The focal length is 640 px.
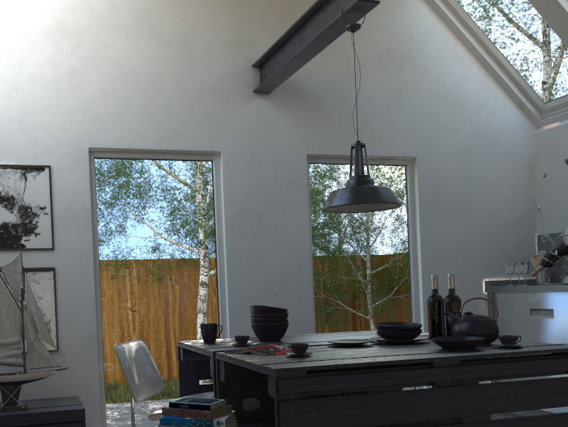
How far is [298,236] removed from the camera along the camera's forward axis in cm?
502

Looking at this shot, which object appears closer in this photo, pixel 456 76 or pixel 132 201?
pixel 132 201

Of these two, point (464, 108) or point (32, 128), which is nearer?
point (32, 128)

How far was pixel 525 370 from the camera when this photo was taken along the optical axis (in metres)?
2.79

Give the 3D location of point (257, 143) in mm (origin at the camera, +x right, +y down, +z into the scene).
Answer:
(-198, -523, 4985)

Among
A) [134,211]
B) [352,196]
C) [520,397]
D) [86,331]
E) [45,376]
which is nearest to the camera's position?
[520,397]

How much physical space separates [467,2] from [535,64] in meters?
0.74

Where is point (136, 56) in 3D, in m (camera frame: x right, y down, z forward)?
(-1.05, -1.13, 4.70)

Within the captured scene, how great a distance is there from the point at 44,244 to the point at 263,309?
169cm

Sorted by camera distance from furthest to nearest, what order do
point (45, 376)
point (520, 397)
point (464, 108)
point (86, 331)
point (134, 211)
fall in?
1. point (464, 108)
2. point (134, 211)
3. point (86, 331)
4. point (45, 376)
5. point (520, 397)

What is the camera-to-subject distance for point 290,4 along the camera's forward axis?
5232 millimetres

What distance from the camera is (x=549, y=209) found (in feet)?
19.0

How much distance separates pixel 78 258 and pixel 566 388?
3.06m

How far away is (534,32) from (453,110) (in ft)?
2.60

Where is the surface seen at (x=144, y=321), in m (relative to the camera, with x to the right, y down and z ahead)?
(-1.02, 0.78, 4.56)

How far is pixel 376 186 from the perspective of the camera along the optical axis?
11.5 ft

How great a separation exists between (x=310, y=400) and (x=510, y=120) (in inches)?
167

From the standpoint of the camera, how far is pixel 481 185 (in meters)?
5.73

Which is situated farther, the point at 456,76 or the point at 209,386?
the point at 456,76

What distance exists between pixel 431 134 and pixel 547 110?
1079 mm

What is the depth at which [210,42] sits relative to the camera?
16.2 feet

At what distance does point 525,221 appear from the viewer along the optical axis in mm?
5873

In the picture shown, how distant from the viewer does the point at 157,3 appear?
15.8 feet
